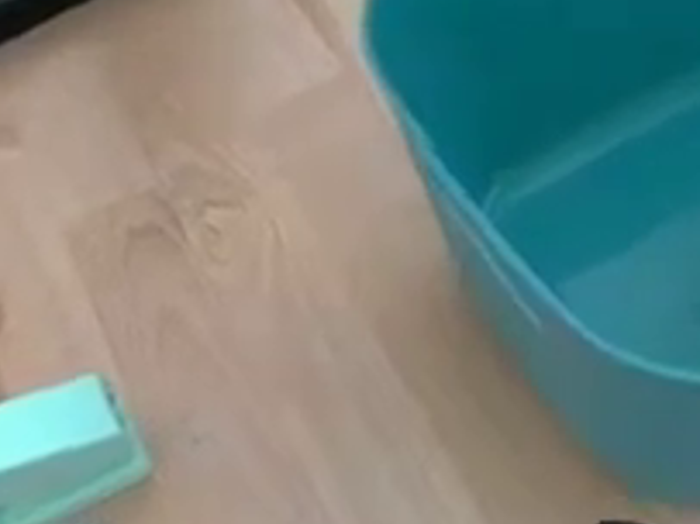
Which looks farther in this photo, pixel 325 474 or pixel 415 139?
pixel 325 474

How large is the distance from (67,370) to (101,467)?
6.0 cm

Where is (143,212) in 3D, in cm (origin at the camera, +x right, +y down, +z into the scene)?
(-8.9, -2.1, 47.5)

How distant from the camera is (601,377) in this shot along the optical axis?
286 millimetres

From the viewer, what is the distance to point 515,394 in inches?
15.70

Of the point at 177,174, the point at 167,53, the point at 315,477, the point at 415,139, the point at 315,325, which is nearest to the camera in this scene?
the point at 415,139

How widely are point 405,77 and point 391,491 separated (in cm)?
13.9

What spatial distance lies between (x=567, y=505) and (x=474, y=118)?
0.462 feet

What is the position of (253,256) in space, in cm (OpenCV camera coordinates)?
(-4.0, -0.1, 45.1)

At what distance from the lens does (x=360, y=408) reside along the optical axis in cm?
40.5

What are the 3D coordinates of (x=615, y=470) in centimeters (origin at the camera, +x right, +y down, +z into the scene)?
(8.5, 6.8, 36.5)

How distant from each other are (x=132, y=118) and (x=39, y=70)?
64 mm

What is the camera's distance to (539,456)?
38.4cm

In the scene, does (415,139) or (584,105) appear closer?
(415,139)

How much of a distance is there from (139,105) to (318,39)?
0.282ft

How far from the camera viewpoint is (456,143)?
0.414 m

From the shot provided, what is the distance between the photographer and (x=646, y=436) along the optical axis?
31.0 cm

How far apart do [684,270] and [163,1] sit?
11.04 inches

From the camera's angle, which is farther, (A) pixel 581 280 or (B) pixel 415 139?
(A) pixel 581 280

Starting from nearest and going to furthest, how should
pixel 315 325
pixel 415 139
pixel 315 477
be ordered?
1. pixel 415 139
2. pixel 315 477
3. pixel 315 325

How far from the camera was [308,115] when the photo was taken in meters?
0.490

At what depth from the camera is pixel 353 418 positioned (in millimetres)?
403

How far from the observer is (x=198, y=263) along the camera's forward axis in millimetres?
455
